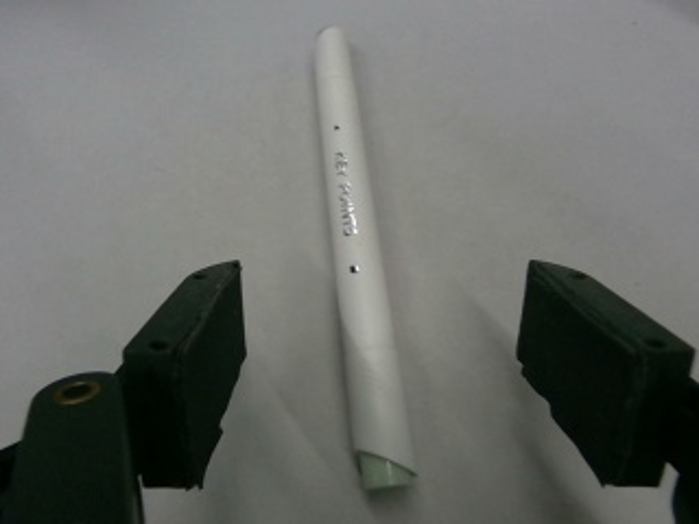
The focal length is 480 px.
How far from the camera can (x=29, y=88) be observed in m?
0.171

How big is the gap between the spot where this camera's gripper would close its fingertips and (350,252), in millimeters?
17

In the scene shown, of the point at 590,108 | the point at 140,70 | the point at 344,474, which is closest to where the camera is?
the point at 344,474

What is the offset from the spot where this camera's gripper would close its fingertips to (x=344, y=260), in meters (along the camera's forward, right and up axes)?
(0.010, -0.008, 0.009)

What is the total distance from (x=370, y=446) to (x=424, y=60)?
0.435 feet

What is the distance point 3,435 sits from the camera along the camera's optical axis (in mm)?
108

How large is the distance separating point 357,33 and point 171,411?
158mm

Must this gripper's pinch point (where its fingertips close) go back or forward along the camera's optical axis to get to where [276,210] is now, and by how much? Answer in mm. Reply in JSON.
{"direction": "forward", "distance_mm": 25}

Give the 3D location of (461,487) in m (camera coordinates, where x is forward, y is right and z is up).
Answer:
(0.099, 0.023, -0.047)

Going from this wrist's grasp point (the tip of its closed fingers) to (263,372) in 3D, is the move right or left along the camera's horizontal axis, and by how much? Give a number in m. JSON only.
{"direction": "left", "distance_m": 0.028}

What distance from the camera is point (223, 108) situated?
0.161 metres

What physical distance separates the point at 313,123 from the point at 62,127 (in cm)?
8.6

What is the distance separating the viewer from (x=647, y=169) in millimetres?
139

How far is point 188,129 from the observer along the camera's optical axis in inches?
6.15

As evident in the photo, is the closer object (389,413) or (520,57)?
(389,413)

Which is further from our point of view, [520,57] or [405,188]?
[520,57]

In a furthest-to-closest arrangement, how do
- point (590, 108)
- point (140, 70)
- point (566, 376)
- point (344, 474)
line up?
point (140, 70), point (590, 108), point (344, 474), point (566, 376)

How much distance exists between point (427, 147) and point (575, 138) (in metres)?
0.046

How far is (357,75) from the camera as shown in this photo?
0.166m

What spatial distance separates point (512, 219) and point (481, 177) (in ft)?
0.054

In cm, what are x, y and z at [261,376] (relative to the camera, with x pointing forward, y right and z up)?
(11.3, -2.1, -2.7)

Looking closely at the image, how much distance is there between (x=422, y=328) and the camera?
117 mm

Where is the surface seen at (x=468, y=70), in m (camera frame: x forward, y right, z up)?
(0.164, 0.041, 0.066)

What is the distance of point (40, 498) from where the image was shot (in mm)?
48

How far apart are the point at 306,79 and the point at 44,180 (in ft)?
0.302

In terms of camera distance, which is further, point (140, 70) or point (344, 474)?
point (140, 70)

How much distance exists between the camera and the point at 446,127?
15.1 centimetres
